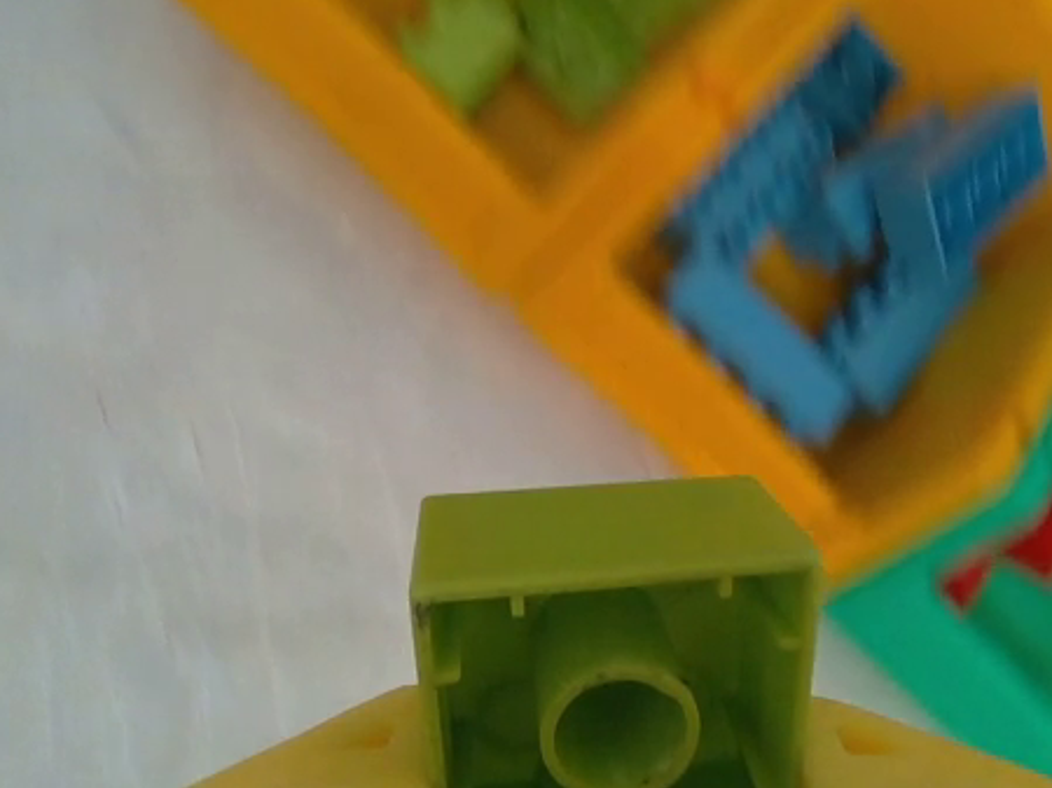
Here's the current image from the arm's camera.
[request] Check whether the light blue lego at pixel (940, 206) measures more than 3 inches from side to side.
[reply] no
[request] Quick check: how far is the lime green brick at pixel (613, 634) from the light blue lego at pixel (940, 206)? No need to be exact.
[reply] 9 inches
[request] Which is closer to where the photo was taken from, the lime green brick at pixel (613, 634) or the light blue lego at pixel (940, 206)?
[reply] the lime green brick
